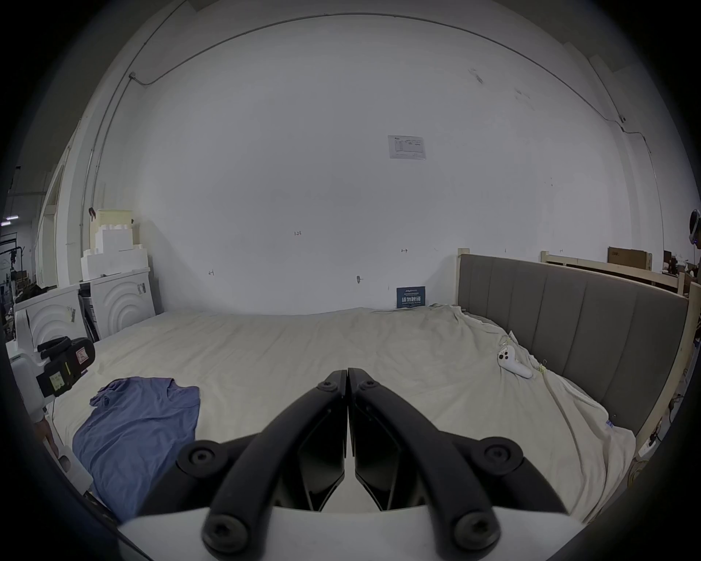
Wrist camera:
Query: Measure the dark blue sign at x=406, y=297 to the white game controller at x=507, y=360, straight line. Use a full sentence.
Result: From the dark blue sign at x=406, y=297 to the white game controller at x=507, y=360 it is 30.1 in.
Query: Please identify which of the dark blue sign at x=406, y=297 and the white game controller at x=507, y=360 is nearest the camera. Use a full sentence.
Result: Looking at the dark blue sign at x=406, y=297 and the white game controller at x=507, y=360, what sits nearer the lens is the white game controller.
